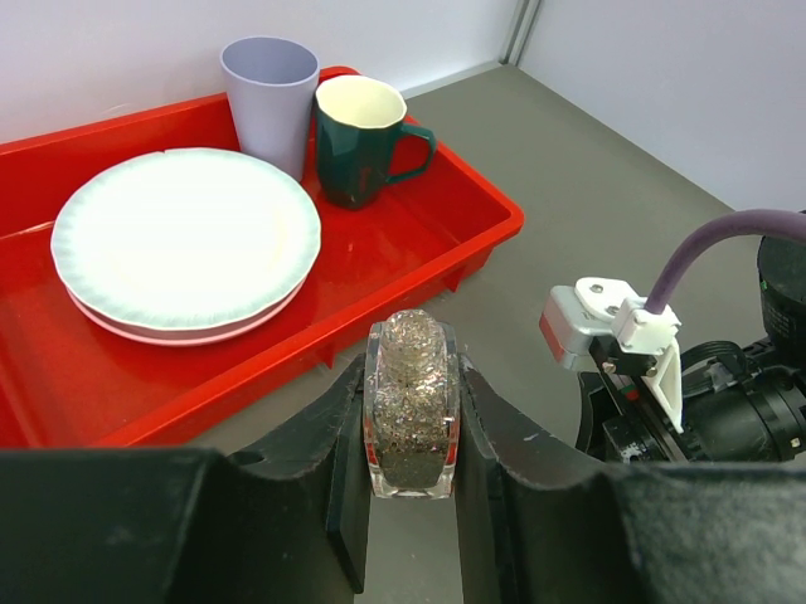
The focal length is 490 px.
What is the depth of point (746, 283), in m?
0.580
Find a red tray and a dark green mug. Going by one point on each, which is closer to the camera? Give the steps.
Red tray: at (79, 386), depth: about 36.0 cm
Dark green mug: at (359, 110), depth: about 46.8 cm
Comparison: 36.0 < 46.8
Closer: red tray
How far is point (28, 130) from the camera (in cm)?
42.4
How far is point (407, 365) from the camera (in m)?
0.101
